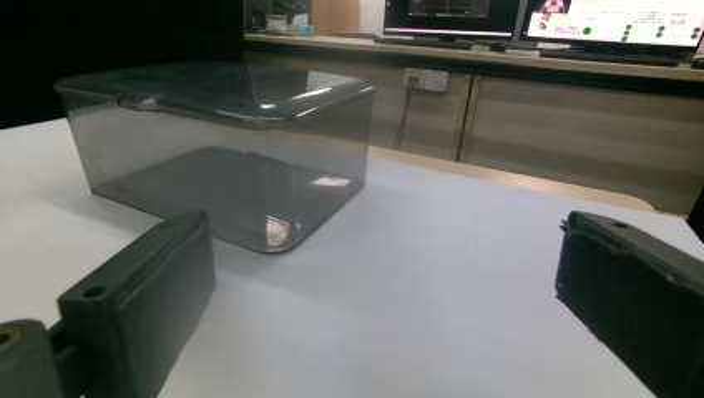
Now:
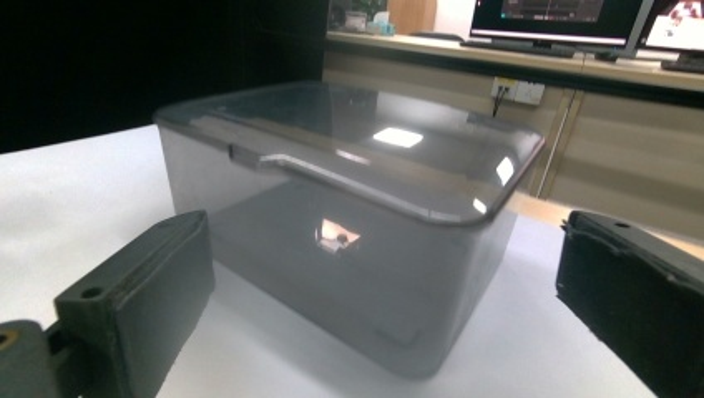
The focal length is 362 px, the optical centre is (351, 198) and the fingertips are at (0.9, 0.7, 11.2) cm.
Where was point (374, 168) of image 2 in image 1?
[232, 99]
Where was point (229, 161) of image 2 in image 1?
[121, 110]
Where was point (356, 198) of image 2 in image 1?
[208, 121]
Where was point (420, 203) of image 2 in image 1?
[245, 113]
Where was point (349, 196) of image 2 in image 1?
[208, 120]
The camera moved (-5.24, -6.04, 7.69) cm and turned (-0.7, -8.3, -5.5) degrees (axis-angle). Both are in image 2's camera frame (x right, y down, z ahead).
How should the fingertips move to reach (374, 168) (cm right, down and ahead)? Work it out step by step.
Match in image 1: (232, 99)
Lens distortion: small
With the camera's turn undone = (232, 99) rotated by (0.7, 8.3, 5.5) degrees = (297, 90)
Disparity in y = 90 - 168 = -78 px
Pixels from centre = 90 - 198 = -108 px
Depth = (focal length * move down - pixels from centre * move ahead) / disparity = (362 * (-6.04) - (-108) * 7.69) / (-78) = (-2186.48 - (-830.52)) / (-78) = -1355.96 / (-78) = 17.4 cm
Right of the camera = (x - centre x) * depth / focal length = (374 - 351) * 17.4 / 362 = 1.1 cm
Down from the camera = (y - centre y) * depth / focal length = (168 - 198) * 17.4 / 362 = -1.4 cm
From the fingertips = (right, down, depth) - fingertips = (1.1, -1.4, 17.4) - (0.9, 0.7, 11.2) = (0.2, -2.1, 6.2) cm
Between the fingers? no
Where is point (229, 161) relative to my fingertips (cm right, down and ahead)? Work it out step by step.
Match in image 1: (121, 110)
Lens distortion: small
With the camera's turn undone = (121, 110) rotated by (0.7, 8.3, 5.5) degrees = (197, 94)
Disparity in y = 94 - 161 = -67 px
Pixels from centre = 94 - 198 = -104 px
Depth = (focal length * move down - pixels from centre * move ahead) / disparity = (362 * (-6.04) - (-104) * 7.69) / (-67) = (-2186.48 - (-799.76)) / (-67) = -1386.72 / (-67) = 20.7 cm
Right of the camera = (x - centre x) * depth / focal length = (229 - 351) * 20.7 / 362 = -7.0 cm
Down from the camera = (y - centre y) * depth / focal length = (161 - 198) * 20.7 / 362 = -2.1 cm
From the fingertips = (right, down, depth) - fingertips = (-7.0, -2.1, 20.7) - (0.9, 0.7, 11.2) = (-7.9, -2.8, 9.5) cm
Between the fingers? no
